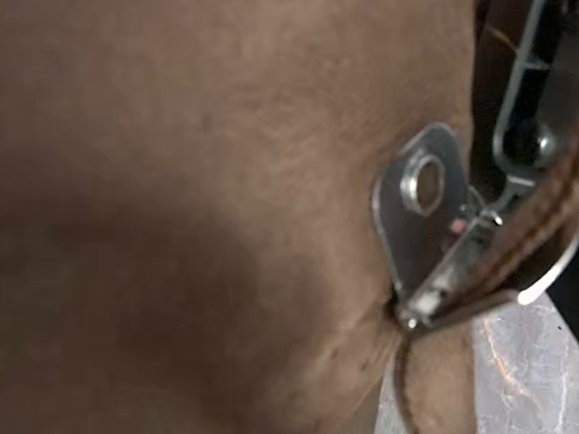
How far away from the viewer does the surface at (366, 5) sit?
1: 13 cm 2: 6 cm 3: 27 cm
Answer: 2
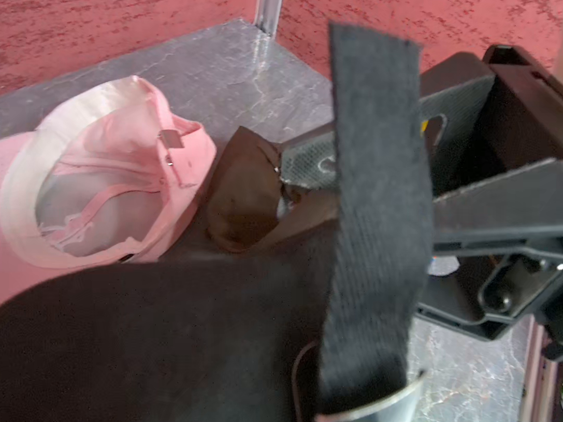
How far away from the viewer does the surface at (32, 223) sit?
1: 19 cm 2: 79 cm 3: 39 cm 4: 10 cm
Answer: 3
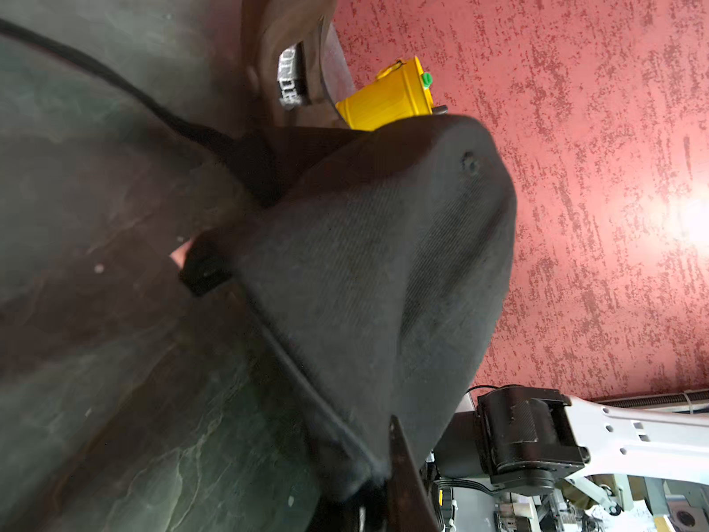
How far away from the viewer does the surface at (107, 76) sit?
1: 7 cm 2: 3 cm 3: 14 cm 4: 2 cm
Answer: 3
